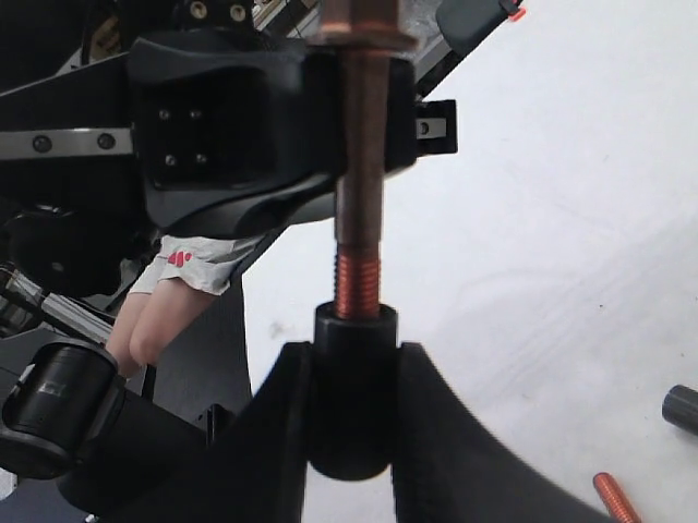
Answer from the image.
Operator: Can you tell me whether the black sleeve located at (350,382) or pixel (539,360) is closer to the camera? Answer in a sentence.
Robot: The black sleeve located at (350,382) is nearer the lens.
Operator: Estimate the extra distance from the camera to pixel (629,416) compared with pixel (348,96). I need it in mm. Tell me briefly.
Robot: Something like 161 mm.
Operator: How far off is the black sleeve located at (350,382) from pixel (472,17) (mm)? Answer in a sentence.
Robot: My estimate is 1663 mm.
Operator: what depth is pixel (472,17) at
I need it in mm. Answer in a sentence.
Robot: That's 1585 mm.
Operator: For the log: distance between pixel (539,360) and pixel (629,416) (mm)? Answer in a sentence.
Robot: That's roughly 61 mm.
Operator: How much distance separates the camera from pixel (348,423) (mm)? Answer in a sentence.
Robot: It's 109 mm away.
Operator: I'd like to know the distance between pixel (348,423) and pixel (348,96). I need it in mm. Tell me briefly.
Robot: roughly 65 mm
Operator: What is the true 3D distance from pixel (310,327) to pixel (503,372) (mm)? Answer in a sentence.
Robot: They're about 222 mm apart.
